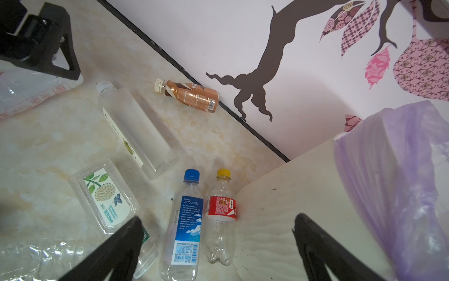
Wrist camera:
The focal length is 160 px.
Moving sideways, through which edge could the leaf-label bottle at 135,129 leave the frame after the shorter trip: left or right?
left
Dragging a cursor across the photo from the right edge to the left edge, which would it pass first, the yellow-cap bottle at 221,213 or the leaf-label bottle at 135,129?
the yellow-cap bottle
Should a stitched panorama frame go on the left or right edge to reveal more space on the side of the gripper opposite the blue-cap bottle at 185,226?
right
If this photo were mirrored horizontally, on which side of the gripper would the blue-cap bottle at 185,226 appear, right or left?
right
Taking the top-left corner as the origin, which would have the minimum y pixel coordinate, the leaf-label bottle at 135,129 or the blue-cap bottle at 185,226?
the leaf-label bottle
